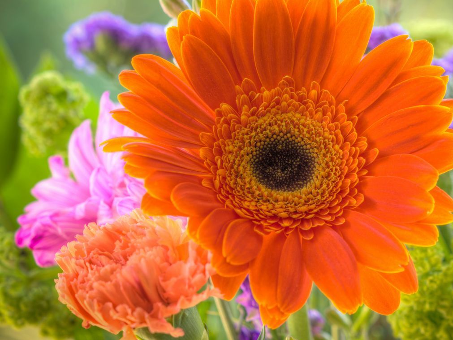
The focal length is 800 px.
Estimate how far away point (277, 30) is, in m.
0.232
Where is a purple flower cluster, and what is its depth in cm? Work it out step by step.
Location: (112, 41)
Opposite edges: (65, 43), (166, 37)
Apparent size = √((166 − 65)² + (43 − 37)²) = 101 px
Real size ≈ 4.2 cm
Distance = focal length × real size ÷ apparent size = 800 × 4.2 ÷ 101 = 33.3 cm
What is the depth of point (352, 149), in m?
0.237
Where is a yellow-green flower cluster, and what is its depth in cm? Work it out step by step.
Location: (50, 111)
Opposite edges: (36, 155), (61, 75)
Apparent size = √((61 − 36)² + (155 − 75)²) = 84 px
Real size ≈ 3.2 cm
Distance = focal length × real size ÷ apparent size = 800 × 3.2 ÷ 84 = 30.5 cm
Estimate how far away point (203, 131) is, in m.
0.232
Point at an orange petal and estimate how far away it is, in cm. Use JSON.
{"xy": [272, 38], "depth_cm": 23.3}
